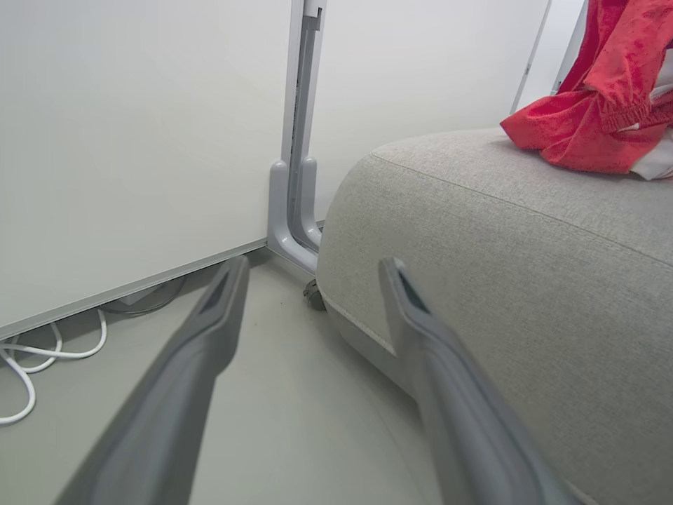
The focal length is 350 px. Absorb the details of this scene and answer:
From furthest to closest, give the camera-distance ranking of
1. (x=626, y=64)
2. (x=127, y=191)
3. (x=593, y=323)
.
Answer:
(x=127, y=191) → (x=626, y=64) → (x=593, y=323)

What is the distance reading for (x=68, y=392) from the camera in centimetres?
44.2

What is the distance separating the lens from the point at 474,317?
332 mm

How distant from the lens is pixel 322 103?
65.5 cm

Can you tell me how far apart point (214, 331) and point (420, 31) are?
0.860 meters

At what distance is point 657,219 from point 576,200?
2.29 inches

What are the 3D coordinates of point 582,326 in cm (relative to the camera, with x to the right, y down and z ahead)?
(19.2, 5.8, 27.0)

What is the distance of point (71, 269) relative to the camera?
0.452m

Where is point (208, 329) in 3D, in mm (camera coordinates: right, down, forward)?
(-29, 17, 77)

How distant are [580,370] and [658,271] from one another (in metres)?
0.095

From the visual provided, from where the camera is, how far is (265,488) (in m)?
0.386

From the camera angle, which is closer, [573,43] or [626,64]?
[626,64]

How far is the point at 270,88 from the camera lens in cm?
55.5

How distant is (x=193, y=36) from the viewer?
433 mm

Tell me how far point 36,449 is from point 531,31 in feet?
5.088

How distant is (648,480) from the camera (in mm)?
259

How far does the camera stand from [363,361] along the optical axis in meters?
0.560

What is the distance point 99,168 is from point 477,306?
47.5cm

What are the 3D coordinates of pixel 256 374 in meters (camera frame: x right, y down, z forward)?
(-0.119, 0.183, 0.514)

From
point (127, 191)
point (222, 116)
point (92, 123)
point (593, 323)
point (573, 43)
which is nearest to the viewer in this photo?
point (593, 323)

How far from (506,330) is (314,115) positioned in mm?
520

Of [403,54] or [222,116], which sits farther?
[403,54]

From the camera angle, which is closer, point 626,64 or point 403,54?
point 626,64
